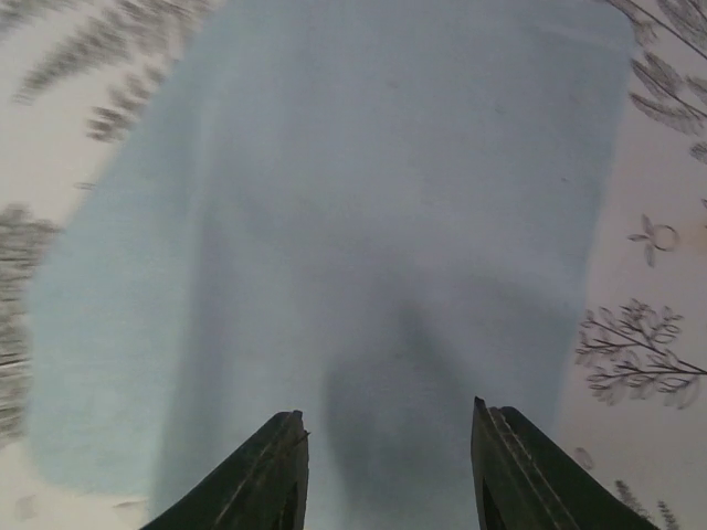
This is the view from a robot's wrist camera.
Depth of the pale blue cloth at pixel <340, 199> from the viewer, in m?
Maybe 0.113 meters.

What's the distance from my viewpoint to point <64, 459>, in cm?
About 12.1 centimeters from the camera.

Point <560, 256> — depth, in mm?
Close to 104 millimeters.

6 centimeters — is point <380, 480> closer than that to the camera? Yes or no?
no

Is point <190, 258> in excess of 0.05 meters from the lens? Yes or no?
yes

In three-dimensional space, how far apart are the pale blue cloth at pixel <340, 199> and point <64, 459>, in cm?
I'd say 9.3 centimeters.

